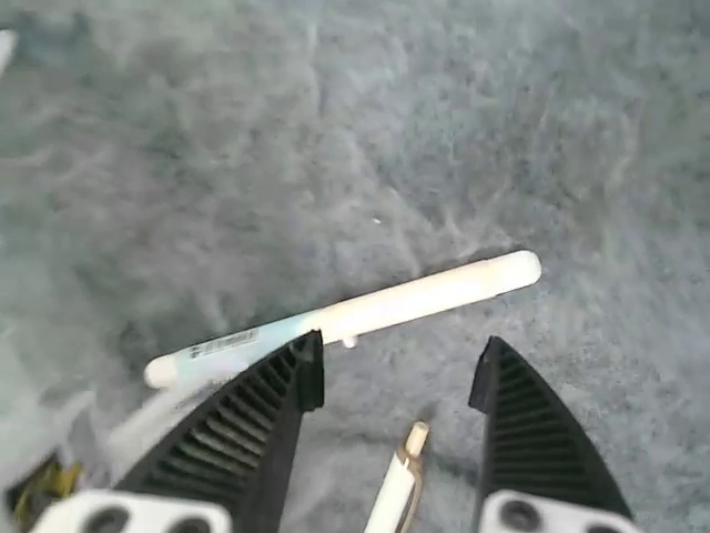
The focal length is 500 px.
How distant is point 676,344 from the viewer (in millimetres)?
161

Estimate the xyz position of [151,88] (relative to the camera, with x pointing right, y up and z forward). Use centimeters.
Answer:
(-7.3, 6.1, 17.2)

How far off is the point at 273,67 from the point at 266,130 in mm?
20

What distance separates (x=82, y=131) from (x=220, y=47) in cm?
6.0

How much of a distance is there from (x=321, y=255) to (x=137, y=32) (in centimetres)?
9.8

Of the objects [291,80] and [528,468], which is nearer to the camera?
[528,468]

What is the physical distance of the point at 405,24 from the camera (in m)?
0.155

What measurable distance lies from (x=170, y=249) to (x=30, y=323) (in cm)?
7.1

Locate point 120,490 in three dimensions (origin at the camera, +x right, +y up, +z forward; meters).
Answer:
(-0.038, -0.035, 0.079)

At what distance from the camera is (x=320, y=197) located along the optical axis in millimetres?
169

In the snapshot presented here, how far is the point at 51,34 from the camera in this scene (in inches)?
6.89

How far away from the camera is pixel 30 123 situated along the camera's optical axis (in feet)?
0.600

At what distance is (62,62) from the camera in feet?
0.578

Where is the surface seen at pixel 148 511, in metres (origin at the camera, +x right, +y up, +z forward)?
(-0.031, -0.035, 0.073)

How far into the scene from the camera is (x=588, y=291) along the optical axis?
162mm

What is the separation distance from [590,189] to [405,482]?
0.117 meters

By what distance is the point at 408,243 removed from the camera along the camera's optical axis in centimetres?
16.8

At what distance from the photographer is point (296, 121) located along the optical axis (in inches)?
6.53

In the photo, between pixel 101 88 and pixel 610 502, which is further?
pixel 101 88

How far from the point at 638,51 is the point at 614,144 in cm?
2.7

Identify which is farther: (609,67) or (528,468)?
(609,67)
